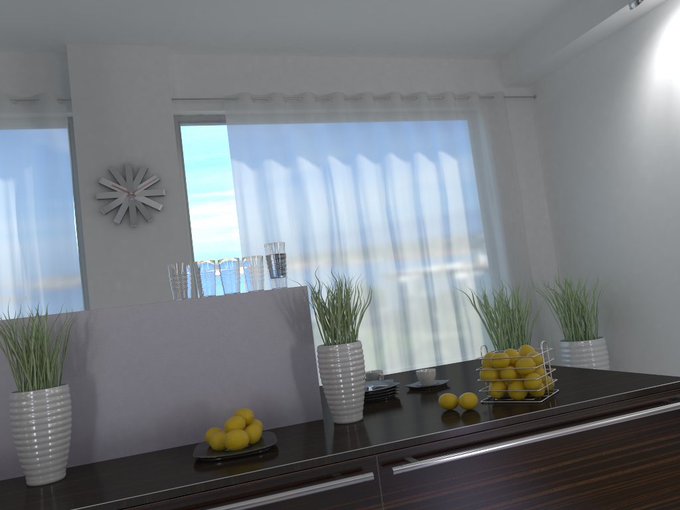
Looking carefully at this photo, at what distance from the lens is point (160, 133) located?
186 inches

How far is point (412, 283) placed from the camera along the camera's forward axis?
5.36 meters

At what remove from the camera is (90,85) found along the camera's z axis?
15.1ft

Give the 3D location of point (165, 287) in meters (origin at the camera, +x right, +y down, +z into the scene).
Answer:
(-1.37, 0.26, 4.61)

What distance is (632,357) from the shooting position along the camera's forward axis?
202 inches

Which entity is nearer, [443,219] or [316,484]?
[316,484]

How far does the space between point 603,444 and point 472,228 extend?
3.99 metres

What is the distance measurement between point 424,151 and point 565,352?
2223 mm

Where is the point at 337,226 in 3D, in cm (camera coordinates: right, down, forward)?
(-3, -25, 519)

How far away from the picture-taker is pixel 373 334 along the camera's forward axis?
5144mm

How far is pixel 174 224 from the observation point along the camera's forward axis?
4685 mm

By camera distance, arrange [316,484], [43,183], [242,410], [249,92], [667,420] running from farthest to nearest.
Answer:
[249,92], [43,183], [667,420], [242,410], [316,484]

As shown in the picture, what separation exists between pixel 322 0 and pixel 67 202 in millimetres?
2475

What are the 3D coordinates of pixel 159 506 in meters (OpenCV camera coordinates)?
(-0.41, 0.57, 1.34)

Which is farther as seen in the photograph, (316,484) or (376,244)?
(376,244)

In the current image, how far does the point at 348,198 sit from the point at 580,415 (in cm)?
370

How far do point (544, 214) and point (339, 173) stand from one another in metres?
2.22

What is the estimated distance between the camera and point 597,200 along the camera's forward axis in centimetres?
534

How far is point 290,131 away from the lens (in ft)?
17.0

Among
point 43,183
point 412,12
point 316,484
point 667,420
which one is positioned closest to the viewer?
point 316,484

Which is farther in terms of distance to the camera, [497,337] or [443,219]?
[443,219]

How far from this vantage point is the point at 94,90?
4616 millimetres

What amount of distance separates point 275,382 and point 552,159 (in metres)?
4.77
